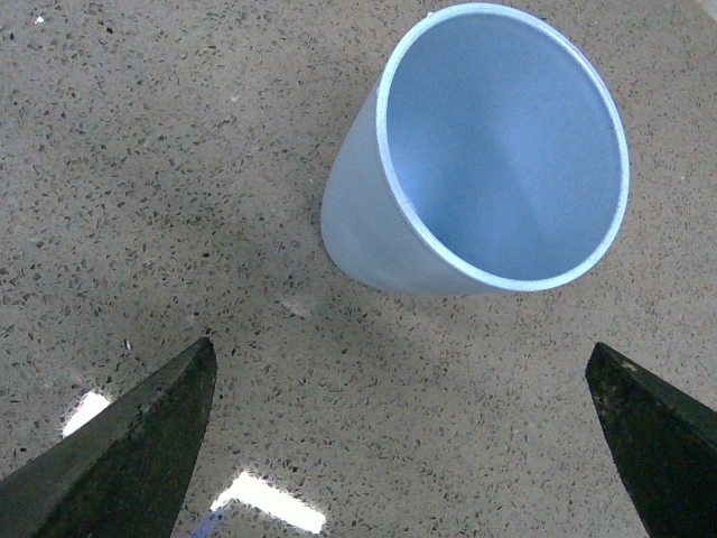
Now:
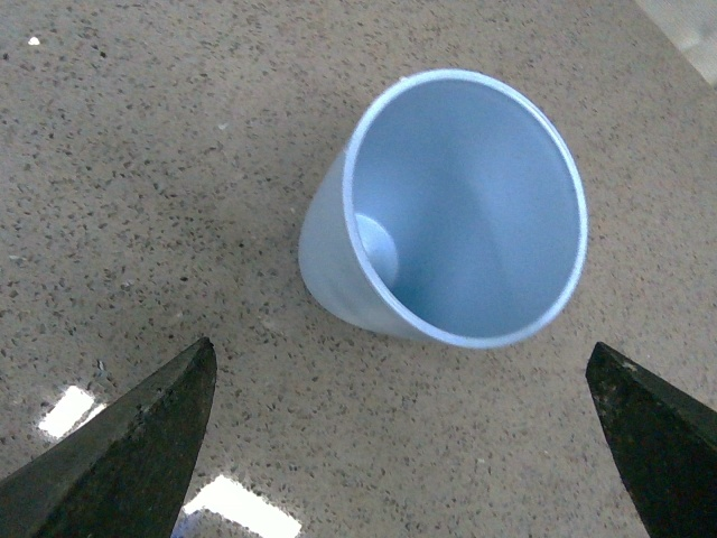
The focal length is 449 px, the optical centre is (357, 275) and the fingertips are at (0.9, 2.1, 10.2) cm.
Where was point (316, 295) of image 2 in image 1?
[343, 262]
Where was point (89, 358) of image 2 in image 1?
[115, 338]
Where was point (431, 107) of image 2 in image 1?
[456, 46]
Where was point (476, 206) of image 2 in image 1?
[504, 159]
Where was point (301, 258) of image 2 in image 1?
[325, 225]
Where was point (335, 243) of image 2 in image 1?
[369, 189]
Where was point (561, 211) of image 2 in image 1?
[599, 152]
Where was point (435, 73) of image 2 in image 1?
[461, 6]
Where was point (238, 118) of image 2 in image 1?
[249, 89]
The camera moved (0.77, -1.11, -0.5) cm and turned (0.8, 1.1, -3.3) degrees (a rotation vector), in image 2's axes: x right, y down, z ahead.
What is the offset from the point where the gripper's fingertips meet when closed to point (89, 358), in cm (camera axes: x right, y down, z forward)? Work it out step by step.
Same point in image 1: (115, 338)
Lens distortion: small
With the camera's turn undone = (115, 338) rotated by (-0.8, -1.1, 3.3) degrees = (100, 331)
Shift in y = 331 - 358 = -27 px
Pixels from centre = 331 - 275 = 56 px
Depth = (focal length * move down - pixels from centre * move ahead) / shift = (449 * (-1.11) - 56 * (-0.5)) / (-27) = (-498.39 - (-28)) / (-27) = -470.39 / (-27) = 17.4 cm
Right of the camera = (x - centre x) * depth / focal length = (89 - 357) * 17.4 / 449 = -10.4 cm
Down from the camera = (y - centre y) * depth / focal length = (358 - 275) * 17.4 / 449 = 3.2 cm
Offset = (right, down, depth) - fingertips = (-10.4, 3.2, 17.4) - (0.9, 2.1, 10.2) = (-11.3, 1.1, 7.2) cm
Would closing now pinch that exact spot? no
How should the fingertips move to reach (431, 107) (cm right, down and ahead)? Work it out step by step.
Same point in image 1: (456, 46)
Lens distortion: small
With the camera's turn undone = (456, 46) rotated by (-0.8, -1.1, 3.3) degrees = (459, 61)
Shift in y = 61 - 107 = -46 px
Pixels from centre = 61 - 275 = -214 px
Depth = (focal length * move down - pixels from centre * move ahead) / shift = (449 * (-1.11) - (-214) * (-0.5)) / (-46) = (-498.39 - 107) / (-46) = -605.39 / (-46) = 13.2 cm
Right of the camera = (x - centre x) * depth / focal length = (431 - 357) * 13.2 / 449 = 2.2 cm
Down from the camera = (y - centre y) * depth / focal length = (107 - 275) * 13.2 / 449 = -4.9 cm
Offset = (right, down, depth) - fingertips = (2.2, -4.9, 13.2) - (0.9, 2.1, 10.2) = (1.3, -7.0, 3.0) cm
Would closing now pinch that exact spot? no
